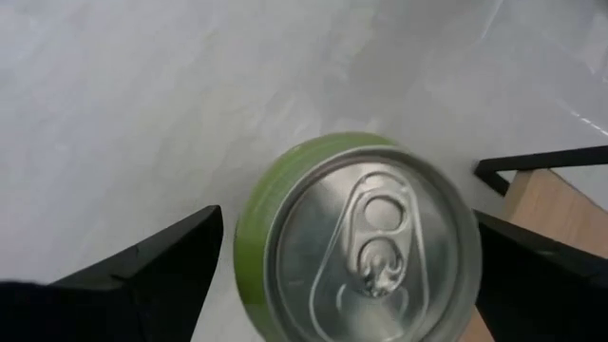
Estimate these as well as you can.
How far left/right must the TCP travel to sit in line with the can? -> The TCP must translate sideways to align with the can, by 0.2 cm to the right.
